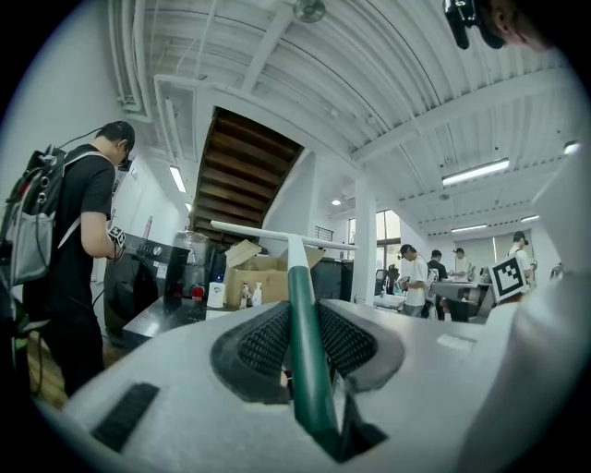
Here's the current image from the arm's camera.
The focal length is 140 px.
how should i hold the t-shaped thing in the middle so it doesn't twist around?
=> grip it firmly around the handle and keep the wide crosspiece clear of anything it could bump.
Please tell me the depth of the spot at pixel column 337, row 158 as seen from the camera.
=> Approximately 1.73 m
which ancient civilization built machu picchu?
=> the inca
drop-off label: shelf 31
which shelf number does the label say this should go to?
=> it should go to shelf 31.
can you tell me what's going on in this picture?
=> a gripper is holding a t-shaped tool with a green handle in a white room where several people are standing around, with stairs and a cardboard box in the background.
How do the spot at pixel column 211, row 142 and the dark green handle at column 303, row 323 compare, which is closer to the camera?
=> The dark green handle at column 303, row 323
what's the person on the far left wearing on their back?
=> it's a grey and black backpack.
